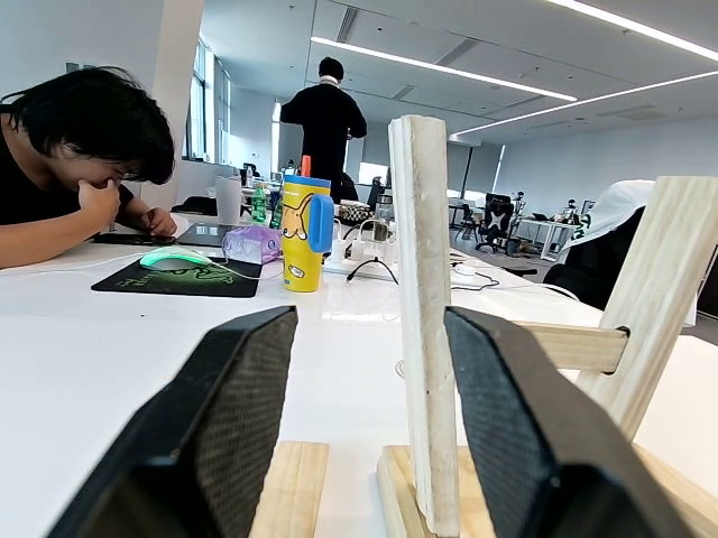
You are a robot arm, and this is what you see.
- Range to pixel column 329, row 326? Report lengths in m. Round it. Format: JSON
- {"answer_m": 0.50}
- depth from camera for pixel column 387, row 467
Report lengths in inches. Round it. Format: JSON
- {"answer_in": 9}
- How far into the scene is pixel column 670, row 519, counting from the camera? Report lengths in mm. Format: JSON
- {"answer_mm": 42}
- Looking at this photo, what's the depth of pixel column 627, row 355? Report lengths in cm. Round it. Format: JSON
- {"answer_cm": 20}
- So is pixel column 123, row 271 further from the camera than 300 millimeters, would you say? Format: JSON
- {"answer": true}
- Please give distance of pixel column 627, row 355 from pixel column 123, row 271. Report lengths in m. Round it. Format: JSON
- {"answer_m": 0.73}
